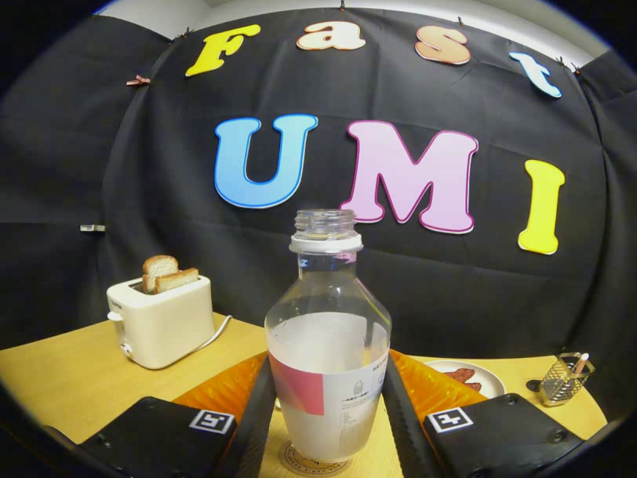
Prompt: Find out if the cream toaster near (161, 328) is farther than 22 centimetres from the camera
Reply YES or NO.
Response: YES.

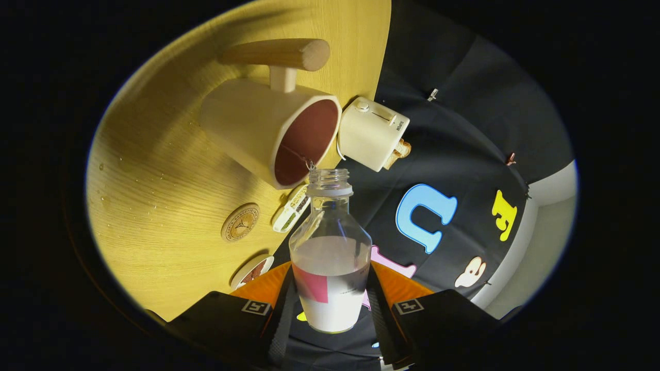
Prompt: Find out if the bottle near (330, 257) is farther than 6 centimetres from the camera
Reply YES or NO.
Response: YES.

